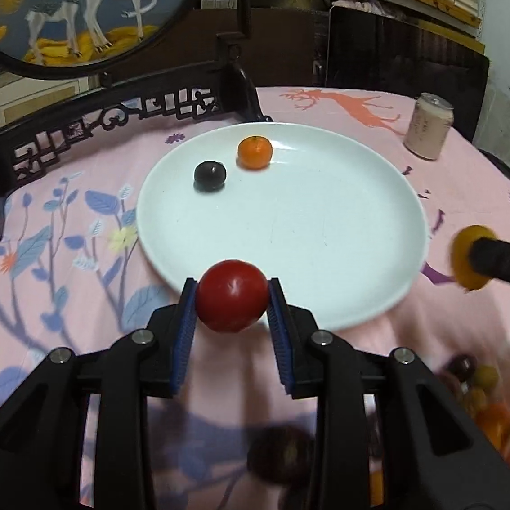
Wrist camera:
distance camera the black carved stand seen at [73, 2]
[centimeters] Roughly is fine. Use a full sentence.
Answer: In camera coordinates, the black carved stand seen at [73, 2] has a depth of 19 cm.
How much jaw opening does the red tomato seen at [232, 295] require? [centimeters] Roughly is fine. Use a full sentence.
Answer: The red tomato seen at [232, 295] has a width of 3 cm.
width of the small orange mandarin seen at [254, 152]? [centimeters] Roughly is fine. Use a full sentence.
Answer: The small orange mandarin seen at [254, 152] is roughly 4 cm across.
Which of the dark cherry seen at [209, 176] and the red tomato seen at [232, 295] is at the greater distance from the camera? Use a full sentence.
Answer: Comparing the red tomato seen at [232, 295] and the dark cherry seen at [209, 176], the more distant object is the dark cherry.
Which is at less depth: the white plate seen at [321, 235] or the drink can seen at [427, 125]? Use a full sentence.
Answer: Looking at the white plate seen at [321, 235] and the drink can seen at [427, 125], the camera sits closer to the white plate.
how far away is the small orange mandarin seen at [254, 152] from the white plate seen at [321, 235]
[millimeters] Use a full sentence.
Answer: The estimated distance from the small orange mandarin seen at [254, 152] to the white plate seen at [321, 235] is 112 mm.
